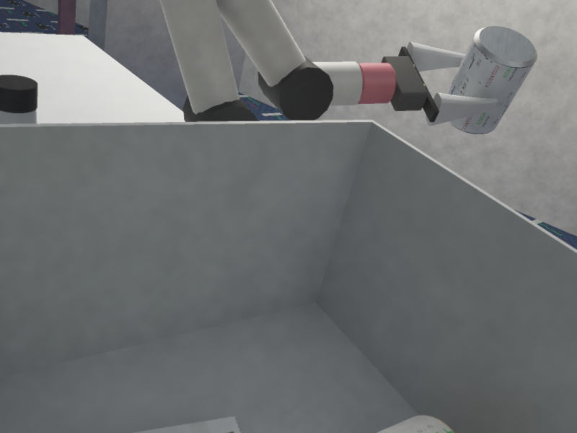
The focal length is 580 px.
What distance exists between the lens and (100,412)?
45.6 cm

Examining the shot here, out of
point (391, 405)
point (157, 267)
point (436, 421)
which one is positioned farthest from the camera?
point (391, 405)

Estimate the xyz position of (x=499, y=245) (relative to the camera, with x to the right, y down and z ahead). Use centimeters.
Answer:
(16.1, 2.2, 44.1)

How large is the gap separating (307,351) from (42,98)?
67.9 cm

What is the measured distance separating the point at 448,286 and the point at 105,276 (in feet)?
0.931

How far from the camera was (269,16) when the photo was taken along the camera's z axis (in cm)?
54.8

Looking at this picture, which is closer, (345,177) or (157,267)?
(157,267)

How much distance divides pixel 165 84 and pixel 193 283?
1.692 m

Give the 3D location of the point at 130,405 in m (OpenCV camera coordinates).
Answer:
(-0.128, 0.153, 0.468)

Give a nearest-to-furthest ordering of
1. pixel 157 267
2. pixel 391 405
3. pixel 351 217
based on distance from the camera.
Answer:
pixel 157 267, pixel 391 405, pixel 351 217

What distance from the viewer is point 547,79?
2.435 m

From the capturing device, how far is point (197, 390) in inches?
19.58

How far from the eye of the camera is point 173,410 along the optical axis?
473 mm

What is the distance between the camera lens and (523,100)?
251.0 cm

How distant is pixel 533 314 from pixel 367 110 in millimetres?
2559

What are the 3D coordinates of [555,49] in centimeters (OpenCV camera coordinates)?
(110.5, -69.1, 238.4)

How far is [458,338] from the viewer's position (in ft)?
1.584

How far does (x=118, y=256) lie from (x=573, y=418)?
14.14 inches

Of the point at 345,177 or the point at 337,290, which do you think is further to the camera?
the point at 337,290

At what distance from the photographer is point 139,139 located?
1.376 feet

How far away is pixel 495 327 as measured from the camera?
45.1 cm

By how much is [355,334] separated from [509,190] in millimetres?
2290
